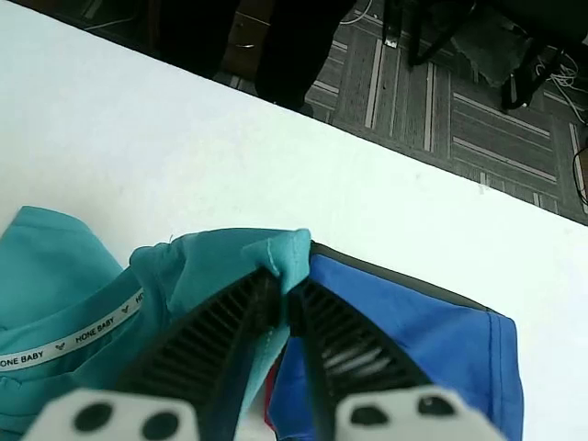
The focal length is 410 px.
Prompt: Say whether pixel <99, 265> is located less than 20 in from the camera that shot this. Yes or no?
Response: yes

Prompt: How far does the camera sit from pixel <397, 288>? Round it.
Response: From the lens, pixel <397, 288> is about 13 in away.

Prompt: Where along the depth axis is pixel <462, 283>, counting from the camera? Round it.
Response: Relative to the camera, pixel <462, 283> sits at a depth of 16 in.

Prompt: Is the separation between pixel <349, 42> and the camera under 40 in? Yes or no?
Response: no

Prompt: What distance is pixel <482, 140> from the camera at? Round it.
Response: As far as I can tell, pixel <482, 140> is 63 in from the camera.

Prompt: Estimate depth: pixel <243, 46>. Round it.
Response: In camera coordinates, pixel <243, 46> has a depth of 53 in.

